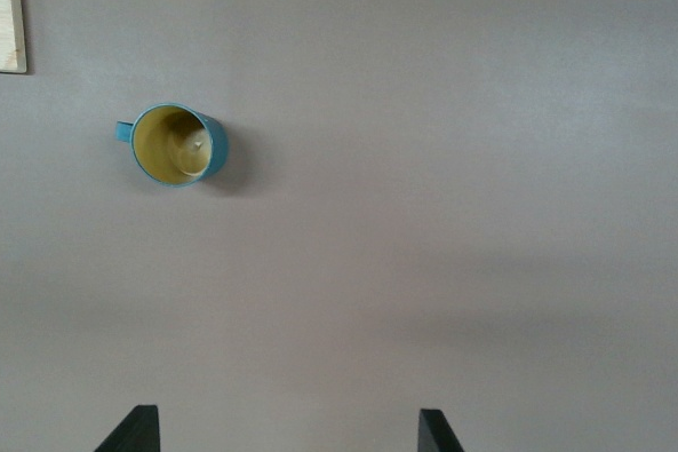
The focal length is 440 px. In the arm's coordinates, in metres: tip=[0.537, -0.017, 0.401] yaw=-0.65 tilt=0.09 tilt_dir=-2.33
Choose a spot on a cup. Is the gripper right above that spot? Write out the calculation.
Cup: at (177, 143)
Where the gripper would land: (313, 237)
Offset right in the image ≈ -0.159 m
Offset up in the image ≈ 0.118 m
Image right, in the arm's axes = (cos(yaw), sin(yaw)) = (cos(-0.65), sin(-0.65)) = (0.796, -0.605)
Image up, in the arm's axes = (-sin(yaw), cos(yaw)) = (0.605, 0.796)
Move = offset right × image right + offset up × image up = -0.159 × (0.796, -0.605) + 0.118 × (0.605, 0.796) = (-0.055, 0.190) m
Goal = tip + move = (0.537, -0.017) + (-0.055, 0.190) = (0.482, 0.173) m
Length of the move = √((-0.055)² + 0.190²) = 0.198 m
Lined up (within 0.02 m)? 0.198 ≥ 0.02, so no
